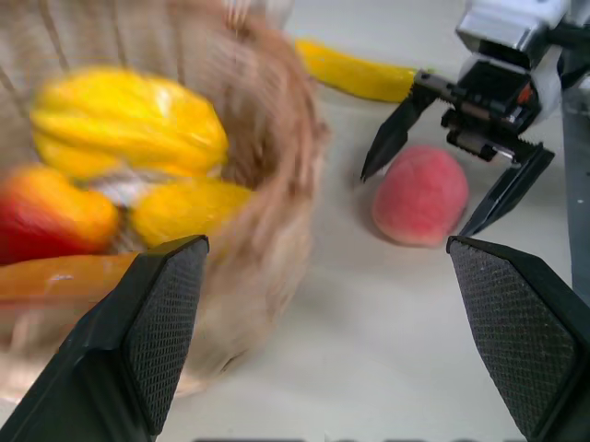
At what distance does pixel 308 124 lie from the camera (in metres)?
0.153

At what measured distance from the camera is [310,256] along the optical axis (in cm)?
23.0

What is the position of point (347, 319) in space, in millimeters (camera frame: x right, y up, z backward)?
(29, -55, -204)

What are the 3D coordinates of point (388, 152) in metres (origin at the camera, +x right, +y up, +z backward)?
(0.065, 0.048, -0.254)

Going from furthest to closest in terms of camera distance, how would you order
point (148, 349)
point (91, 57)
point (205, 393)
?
point (91, 57)
point (205, 393)
point (148, 349)

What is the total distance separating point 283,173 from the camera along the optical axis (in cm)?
14.2

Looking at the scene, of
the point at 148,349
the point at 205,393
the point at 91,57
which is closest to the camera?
the point at 148,349

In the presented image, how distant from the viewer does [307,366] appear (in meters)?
0.186

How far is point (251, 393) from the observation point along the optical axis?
0.575 feet

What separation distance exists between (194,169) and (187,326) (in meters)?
0.144

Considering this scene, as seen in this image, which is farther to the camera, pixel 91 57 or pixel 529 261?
pixel 91 57

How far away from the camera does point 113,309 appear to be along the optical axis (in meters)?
0.064

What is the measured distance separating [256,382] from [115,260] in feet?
0.291

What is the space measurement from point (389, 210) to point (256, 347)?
11.3cm

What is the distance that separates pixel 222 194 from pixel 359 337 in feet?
0.356

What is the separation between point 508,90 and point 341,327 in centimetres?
16.6

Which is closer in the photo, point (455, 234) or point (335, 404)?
point (335, 404)

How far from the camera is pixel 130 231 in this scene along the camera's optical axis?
0.211m

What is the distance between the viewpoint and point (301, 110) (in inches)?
6.16

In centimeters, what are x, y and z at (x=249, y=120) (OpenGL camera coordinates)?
(-3.0, 6.7, -23.9)

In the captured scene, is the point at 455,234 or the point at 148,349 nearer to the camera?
the point at 148,349

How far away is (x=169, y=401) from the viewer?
0.246ft

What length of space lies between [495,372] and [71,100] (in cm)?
21.9
